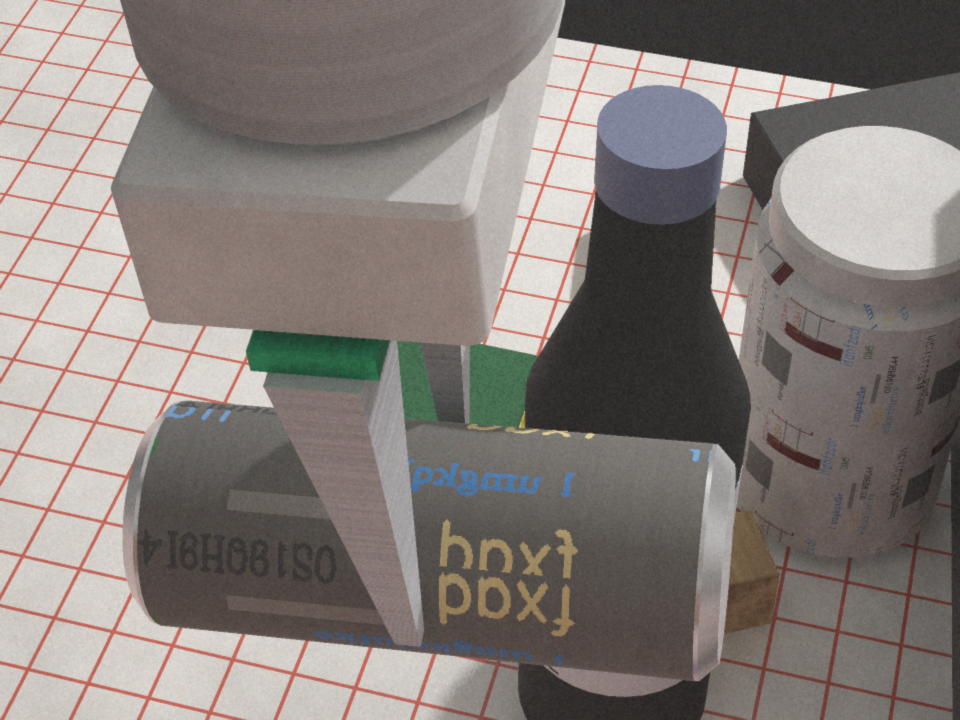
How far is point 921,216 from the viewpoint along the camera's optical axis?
566 millimetres

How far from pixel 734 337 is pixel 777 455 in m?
0.11

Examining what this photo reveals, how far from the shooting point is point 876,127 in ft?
1.95

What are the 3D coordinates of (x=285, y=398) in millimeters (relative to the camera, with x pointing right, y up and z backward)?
(-33, -7, -329)

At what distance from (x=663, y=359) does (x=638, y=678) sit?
123mm

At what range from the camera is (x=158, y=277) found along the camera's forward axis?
0.32 m

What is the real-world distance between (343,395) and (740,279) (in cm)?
43.4

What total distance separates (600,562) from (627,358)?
80mm

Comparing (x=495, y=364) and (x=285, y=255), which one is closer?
(x=285, y=255)

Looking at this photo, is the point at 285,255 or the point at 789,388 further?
the point at 789,388

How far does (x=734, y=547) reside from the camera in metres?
0.62

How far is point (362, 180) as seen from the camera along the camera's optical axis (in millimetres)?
302

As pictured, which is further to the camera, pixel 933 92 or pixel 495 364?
pixel 933 92

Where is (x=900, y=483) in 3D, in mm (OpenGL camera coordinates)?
(135, -40, -617)

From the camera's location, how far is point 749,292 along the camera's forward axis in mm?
604

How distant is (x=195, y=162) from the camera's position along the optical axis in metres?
0.31

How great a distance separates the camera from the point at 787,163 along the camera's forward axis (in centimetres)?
58.2

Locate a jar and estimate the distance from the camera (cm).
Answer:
(853,342), 56.8 cm
